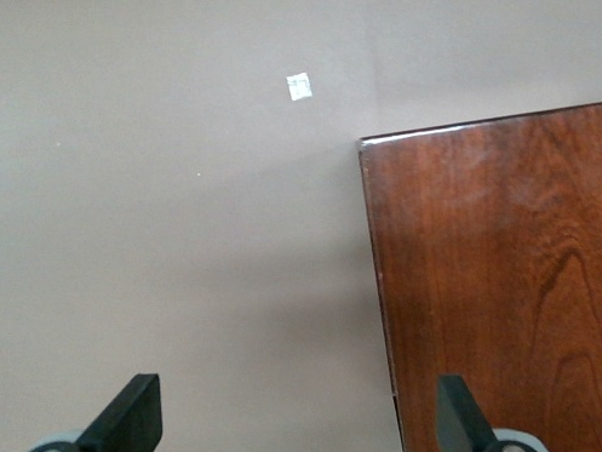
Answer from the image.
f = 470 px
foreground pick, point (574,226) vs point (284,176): point (574,226)
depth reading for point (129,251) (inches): 24.5
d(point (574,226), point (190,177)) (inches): 17.0
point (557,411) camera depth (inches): 15.5
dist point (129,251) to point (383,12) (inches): 17.2
